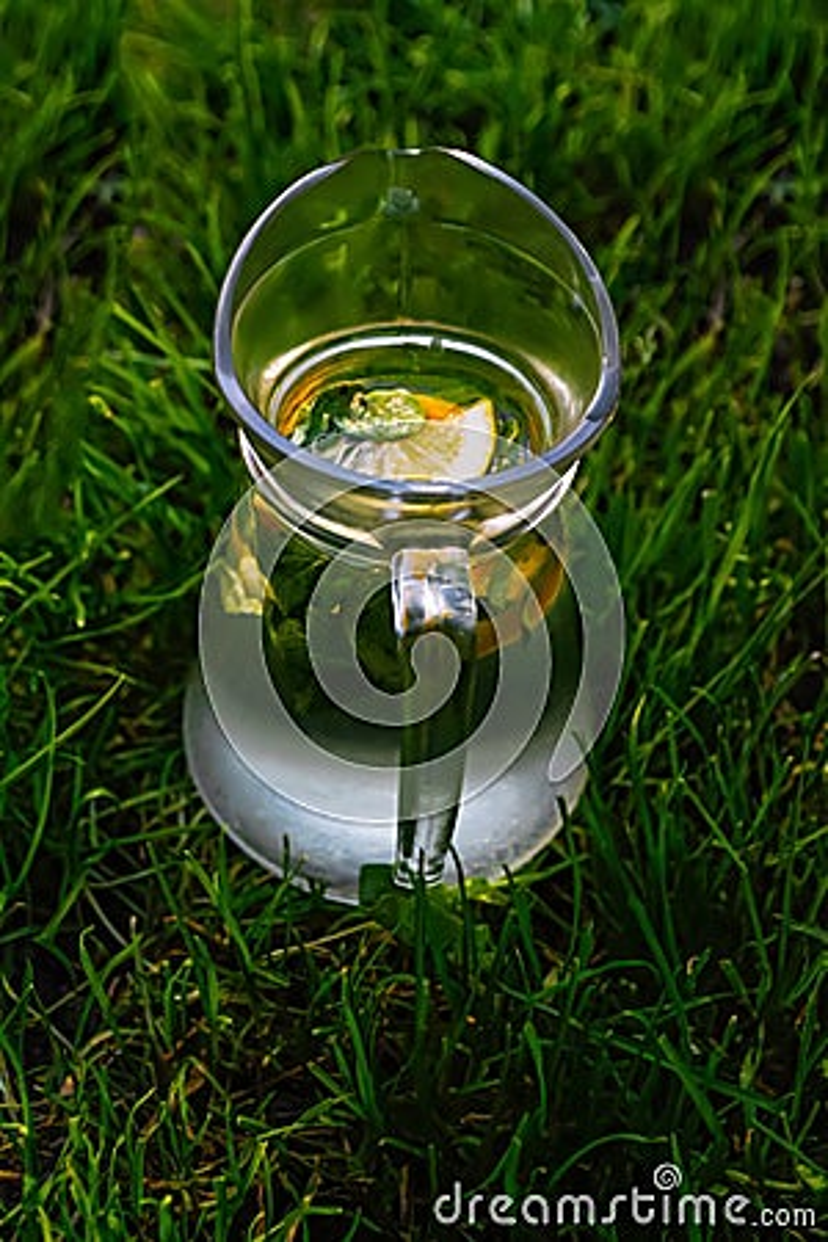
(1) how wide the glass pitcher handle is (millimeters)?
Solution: 16
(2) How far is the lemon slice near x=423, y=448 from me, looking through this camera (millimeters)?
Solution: 955
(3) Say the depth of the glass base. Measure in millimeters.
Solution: 979
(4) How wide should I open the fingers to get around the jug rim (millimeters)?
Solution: 110
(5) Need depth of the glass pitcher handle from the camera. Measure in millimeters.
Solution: 911
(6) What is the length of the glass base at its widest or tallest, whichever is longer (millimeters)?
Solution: 111
